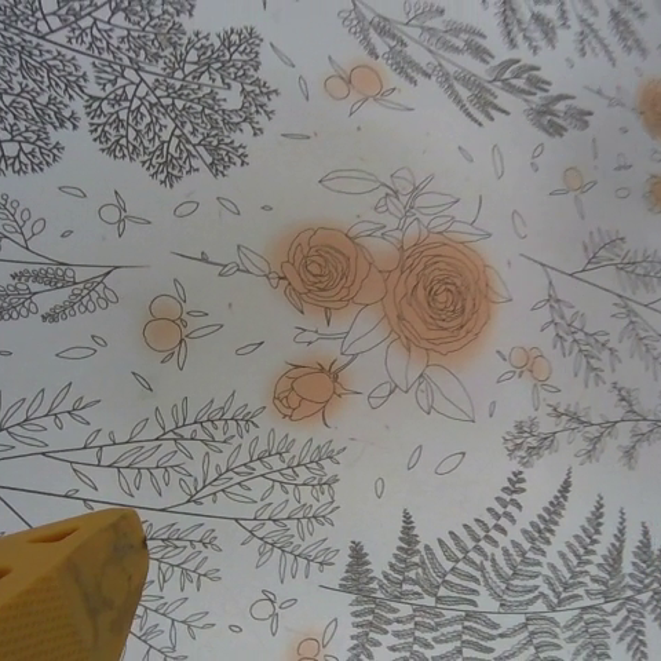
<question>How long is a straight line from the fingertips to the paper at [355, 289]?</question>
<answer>98 mm</answer>
